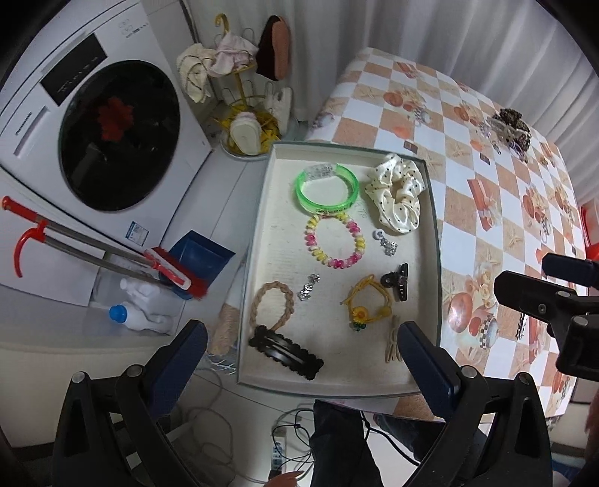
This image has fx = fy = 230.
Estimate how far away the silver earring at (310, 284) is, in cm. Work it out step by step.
True span ≈ 3.5 cm
Edge pixels: (300, 300), (317, 274)
Span in pixels = √((317 - 300)² + (300 - 274)²) = 31 px
Depth = focal length · true span / span in pixels = 230 · 3.5 / 31 = 26.0 cm
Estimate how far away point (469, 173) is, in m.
0.303
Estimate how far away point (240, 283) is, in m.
0.269
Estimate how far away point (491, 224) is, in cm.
27.6
